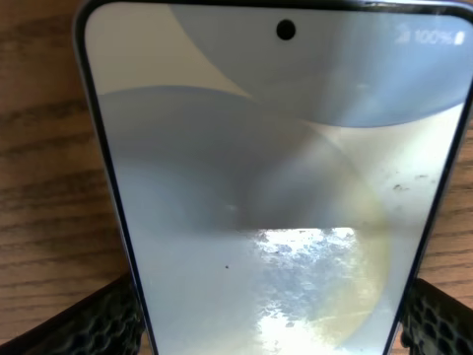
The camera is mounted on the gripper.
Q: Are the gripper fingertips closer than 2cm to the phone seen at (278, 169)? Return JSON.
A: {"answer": false}
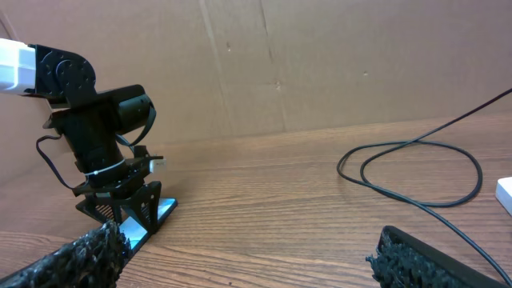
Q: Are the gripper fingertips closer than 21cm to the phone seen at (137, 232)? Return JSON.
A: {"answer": false}
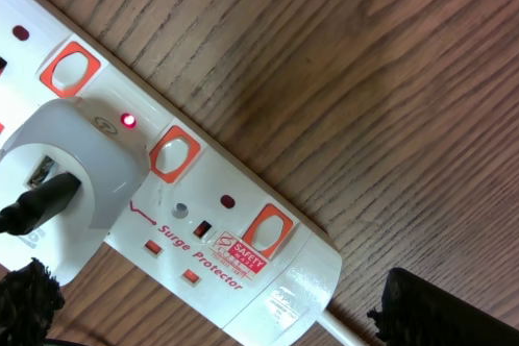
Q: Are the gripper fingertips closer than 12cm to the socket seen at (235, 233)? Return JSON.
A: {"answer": true}
